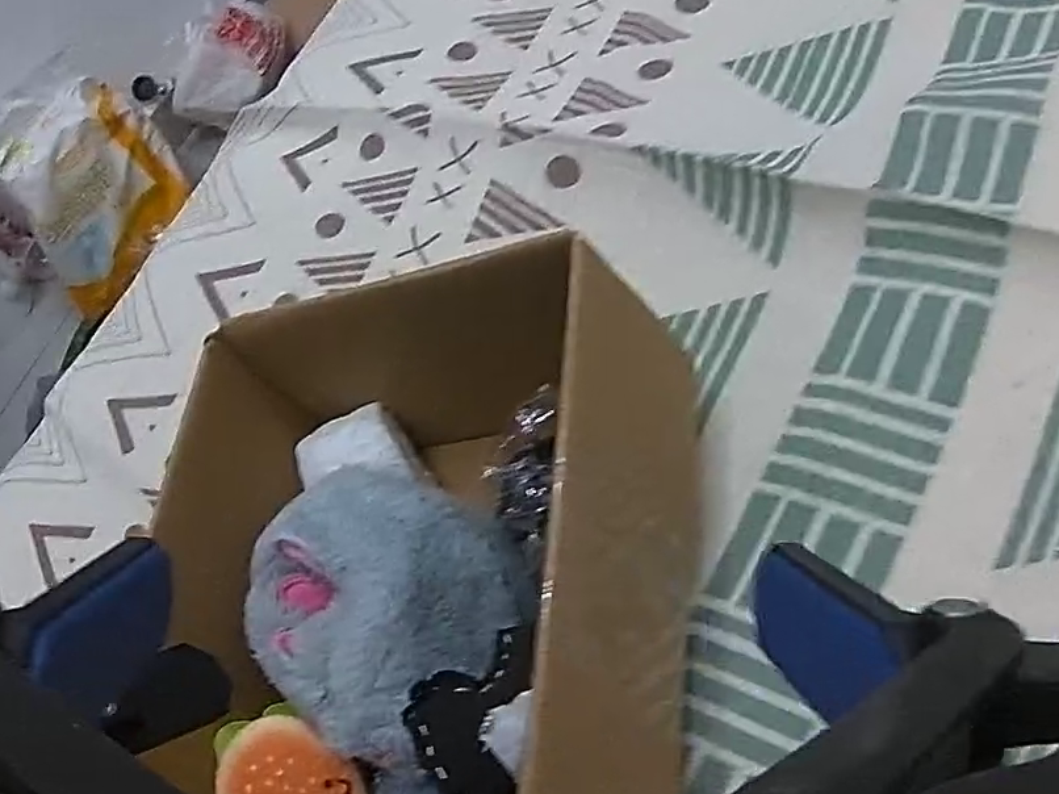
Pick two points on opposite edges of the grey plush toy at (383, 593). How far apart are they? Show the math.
Physical size ≈ 8.2 cm
Edges: (296, 709), (455, 499)
Apparent size = √((455 - 296)² + (709 - 499)²) = 263 px
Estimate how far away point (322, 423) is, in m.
0.382
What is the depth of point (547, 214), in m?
0.413
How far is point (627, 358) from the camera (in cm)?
27.3
